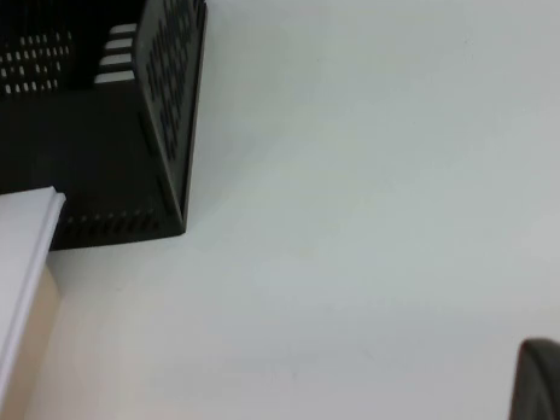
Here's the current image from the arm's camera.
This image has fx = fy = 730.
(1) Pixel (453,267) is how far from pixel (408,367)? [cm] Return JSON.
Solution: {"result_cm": 5.9}
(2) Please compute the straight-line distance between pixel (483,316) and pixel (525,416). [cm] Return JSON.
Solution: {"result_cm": 21.3}
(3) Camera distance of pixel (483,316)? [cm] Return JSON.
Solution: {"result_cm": 31.8}
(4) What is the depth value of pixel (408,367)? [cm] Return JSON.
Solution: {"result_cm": 30.3}
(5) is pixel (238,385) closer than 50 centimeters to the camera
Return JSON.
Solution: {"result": true}
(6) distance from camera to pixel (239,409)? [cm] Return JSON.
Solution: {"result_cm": 29.8}
